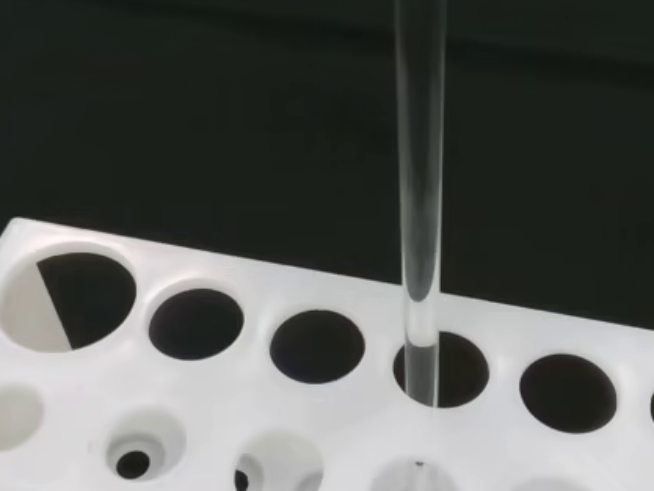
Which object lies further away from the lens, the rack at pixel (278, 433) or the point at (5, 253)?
The point at (5, 253)

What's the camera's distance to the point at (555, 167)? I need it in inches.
14.7 inches

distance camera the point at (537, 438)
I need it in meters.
0.199 meters

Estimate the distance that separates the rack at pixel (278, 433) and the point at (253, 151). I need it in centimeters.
19.6 centimeters

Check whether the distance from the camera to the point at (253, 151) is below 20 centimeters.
Nope

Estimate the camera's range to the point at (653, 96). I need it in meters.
0.399 meters

